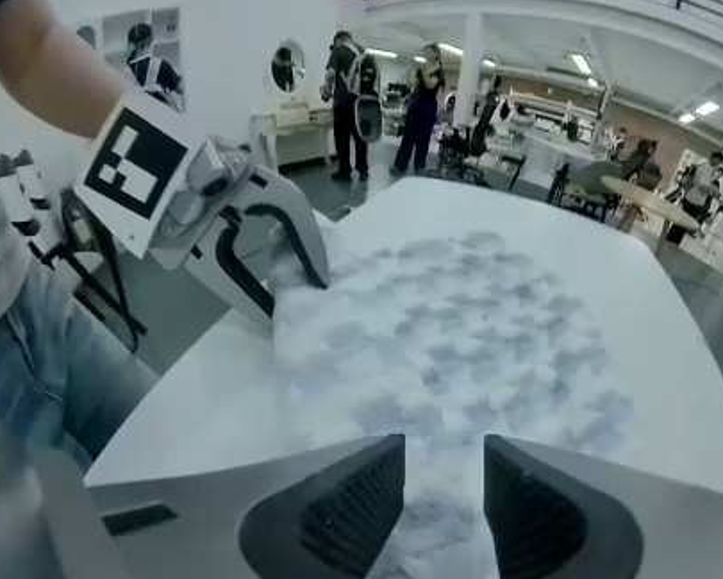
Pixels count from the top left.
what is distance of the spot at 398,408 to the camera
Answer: 18.1 cm
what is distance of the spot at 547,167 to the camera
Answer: 226.0 cm
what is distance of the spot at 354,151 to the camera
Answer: 303.4 cm
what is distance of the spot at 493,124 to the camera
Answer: 375.7 cm
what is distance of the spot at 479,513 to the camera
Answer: 12.2 cm
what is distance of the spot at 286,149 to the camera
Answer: 311.1 cm
